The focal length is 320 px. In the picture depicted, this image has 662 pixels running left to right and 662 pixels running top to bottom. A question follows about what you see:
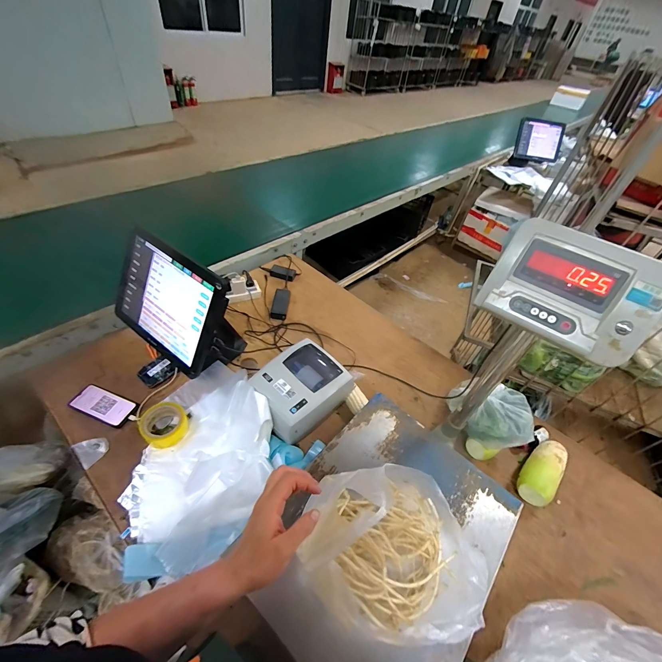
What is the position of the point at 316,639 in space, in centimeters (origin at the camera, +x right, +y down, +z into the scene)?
(-2.3, 48.7, 49.9)

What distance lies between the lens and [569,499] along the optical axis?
799mm

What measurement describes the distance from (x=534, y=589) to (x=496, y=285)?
66.3 cm

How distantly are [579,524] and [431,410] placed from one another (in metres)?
0.424

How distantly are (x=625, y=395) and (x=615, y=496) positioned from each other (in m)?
0.493

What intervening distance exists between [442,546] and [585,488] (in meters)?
0.541

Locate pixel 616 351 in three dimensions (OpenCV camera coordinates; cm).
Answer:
(40.2, 3.0, 44.6)

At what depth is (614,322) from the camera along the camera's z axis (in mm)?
446

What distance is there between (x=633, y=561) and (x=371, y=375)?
0.745 m

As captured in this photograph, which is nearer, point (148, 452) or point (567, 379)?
point (148, 452)

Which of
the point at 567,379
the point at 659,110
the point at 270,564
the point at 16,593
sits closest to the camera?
the point at 270,564

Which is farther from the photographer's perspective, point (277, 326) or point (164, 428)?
point (277, 326)

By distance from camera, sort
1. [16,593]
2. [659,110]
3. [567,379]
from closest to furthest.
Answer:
[659,110] → [16,593] → [567,379]

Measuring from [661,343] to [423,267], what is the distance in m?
1.723

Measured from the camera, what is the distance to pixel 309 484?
0.431 meters

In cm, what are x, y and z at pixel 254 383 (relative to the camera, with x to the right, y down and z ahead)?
(-18.9, 13.0, 78.7)

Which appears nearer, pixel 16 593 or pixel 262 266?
pixel 16 593

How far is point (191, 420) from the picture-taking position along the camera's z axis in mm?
840

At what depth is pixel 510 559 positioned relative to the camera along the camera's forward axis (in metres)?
0.718

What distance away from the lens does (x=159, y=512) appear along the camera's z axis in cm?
69.1

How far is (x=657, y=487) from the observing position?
4.319 feet

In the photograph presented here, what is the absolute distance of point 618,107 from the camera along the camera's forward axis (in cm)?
110.7

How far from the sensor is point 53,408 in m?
0.803
